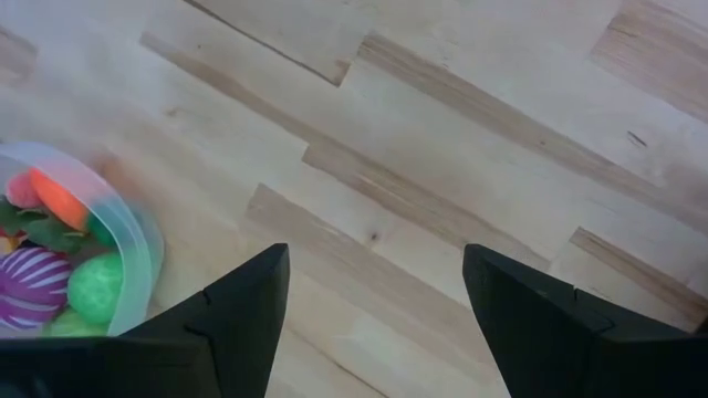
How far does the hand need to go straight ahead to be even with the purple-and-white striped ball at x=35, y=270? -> About 12.7 centimetres.
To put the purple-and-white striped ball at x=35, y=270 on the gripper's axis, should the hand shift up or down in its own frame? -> Down.
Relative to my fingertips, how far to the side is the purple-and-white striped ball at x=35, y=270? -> Left: 24.0 centimetres.
